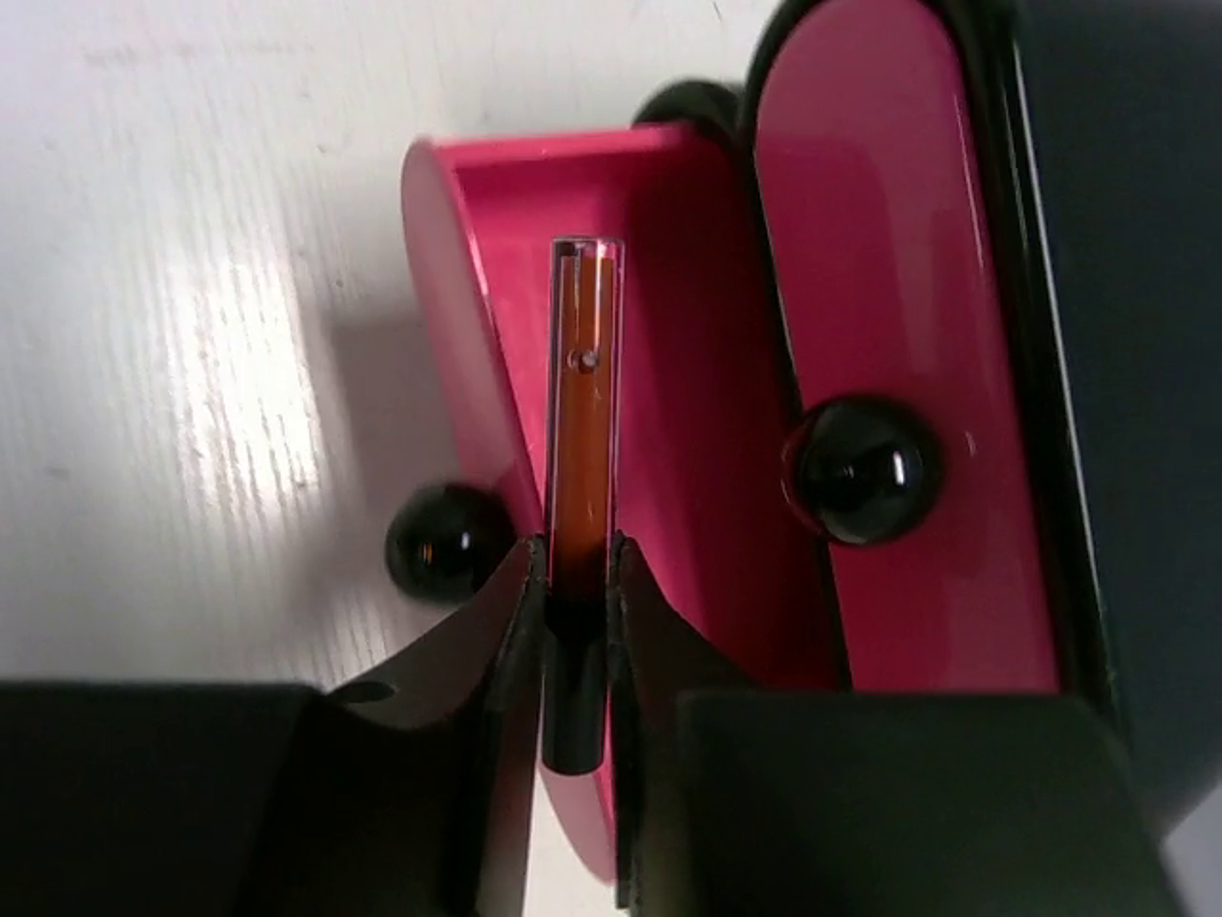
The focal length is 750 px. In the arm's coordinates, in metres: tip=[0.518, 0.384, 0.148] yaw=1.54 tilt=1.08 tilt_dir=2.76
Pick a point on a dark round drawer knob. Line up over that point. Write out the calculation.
Dark round drawer knob: pixel (863, 459)
Where the gripper would land: (400, 545)
Gap right in the image ≈ 0.038 m
Gap up in the image ≈ 0.017 m
Image right, in the arm's axes = (cos(yaw), sin(yaw)) = (cos(1.54), sin(1.54)) = (0.031, 1.000)
Image up, in the arm's axes = (-sin(yaw), cos(yaw)) = (-1.000, 0.031)
Move = gap right × image right + gap up × image up = 0.038 × (0.031, 1.000) + 0.017 × (-1.000, 0.031) = (-0.016, 0.039) m
Goal = tip + move = (0.518, 0.384) + (-0.016, 0.039) = (0.502, 0.423) m
Length of the move = √((-0.016)² + 0.039²) = 0.042 m
Lined up before moving (within 0.02 m)? 0.042 ≥ 0.02, so no
